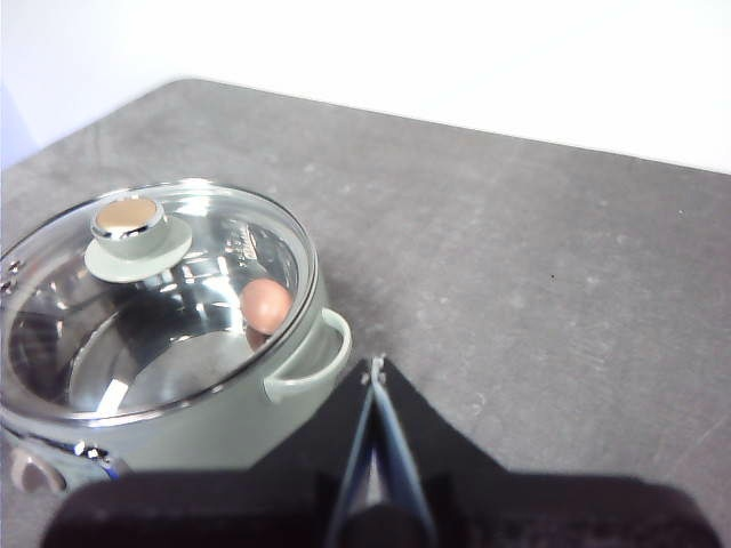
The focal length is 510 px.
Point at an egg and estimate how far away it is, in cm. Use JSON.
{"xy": [265, 305], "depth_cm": 43.6}
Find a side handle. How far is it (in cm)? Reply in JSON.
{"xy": [308, 360], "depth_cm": 35.4}
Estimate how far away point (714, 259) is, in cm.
55.5
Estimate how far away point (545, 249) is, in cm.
58.4
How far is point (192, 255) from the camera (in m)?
0.45
